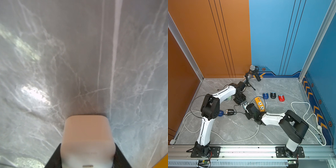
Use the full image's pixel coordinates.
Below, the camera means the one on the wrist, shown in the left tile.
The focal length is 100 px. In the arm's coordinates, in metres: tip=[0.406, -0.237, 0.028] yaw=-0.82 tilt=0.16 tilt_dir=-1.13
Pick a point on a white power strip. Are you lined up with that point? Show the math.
White power strip: at (87, 134)
Where the gripper would land: (88, 148)
Offset right in the image ~ -0.002 m
Offset up in the image ~ 0.030 m
Image right, in the arm's axes = (cos(yaw), sin(yaw)) = (cos(-0.82), sin(-0.82)) = (0.682, -0.731)
Image up, in the arm's axes = (-sin(yaw), cos(yaw)) = (0.731, 0.682)
Move = offset right * image right + offset up * image up = -0.002 * (0.682, -0.731) + 0.030 * (0.731, 0.682) = (0.021, 0.022) m
Goal = tip + move = (0.406, -0.237) + (0.021, 0.022) = (0.427, -0.215) m
Distance to move = sqrt(0.021**2 + 0.022**2) = 0.030 m
Lined up (within 0.02 m)? 0.030 >= 0.02, so no
